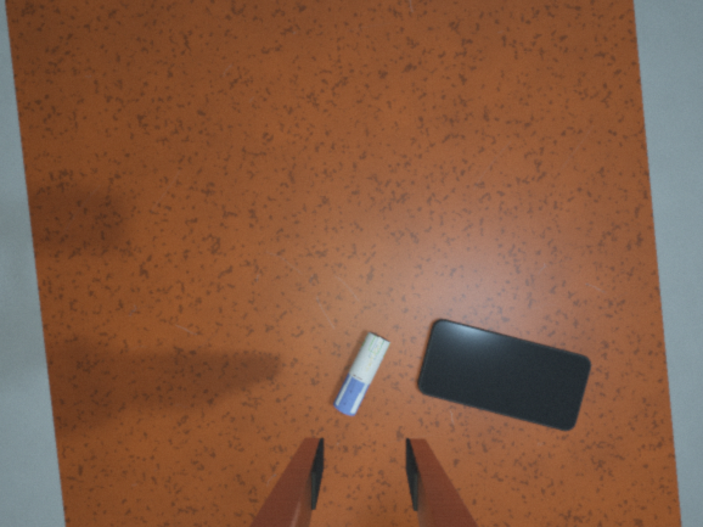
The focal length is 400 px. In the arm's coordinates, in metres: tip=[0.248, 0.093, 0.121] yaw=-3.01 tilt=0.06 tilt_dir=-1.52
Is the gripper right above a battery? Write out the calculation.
Battery: pixel (361, 374)
Going straight down, the gripper lands at: (364, 366)
Gap right in the picture ~ -0.003 m
Gap up in the picture ~ -0.007 m
Picture right, in the arm's axes = (cos(yaw), sin(yaw)) = (cos(-3.01), sin(-3.01)) = (-0.991, -0.131)
Picture up, in the arm's axes = (-sin(yaw), cos(yaw)) = (0.131, -0.991)
Move = gap right * picture right + gap up * picture up = -0.003 * (-0.991, -0.131) + (-0.007) * (0.131, -0.991) = (0.002, 0.007) m
Target = tip + move = (0.248, 0.093) + (0.002, 0.007) = (0.250, 0.100) m
Distance to move = sqrt(0.002**2 + 0.007**2) = 0.007 m
Lined up (within 0.02 m)? 0.007 < 0.02, so yes
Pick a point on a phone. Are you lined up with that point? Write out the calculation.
Phone: pixel (504, 375)
Going straight down, the gripper lands at: (364, 366)
Gap right in the picture ~ 0.121 m
Gap up in the picture ~ -0.011 m
Picture right, in the arm's axes = (cos(yaw), sin(yaw)) = (cos(-3.01), sin(-3.01)) = (-0.991, -0.131)
Picture up, in the arm's axes = (-sin(yaw), cos(yaw)) = (0.131, -0.991)
Move = gap right * picture right + gap up * picture up = 0.121 * (-0.991, -0.131) + (-0.011) * (0.131, -0.991) = (-0.121, -0.005) m
Target = tip + move = (0.248, 0.093) + (-0.121, -0.005) = (0.127, 0.088) m
Distance to move = sqrt((-0.121)**2 + (-0.005)**2) = 0.121 m
Lined up (within 0.02 m)? 0.121 >= 0.02, so no
